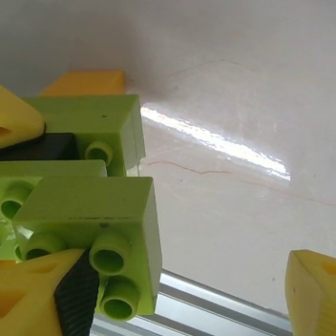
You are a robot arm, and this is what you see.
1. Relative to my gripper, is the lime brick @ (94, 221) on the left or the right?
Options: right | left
left
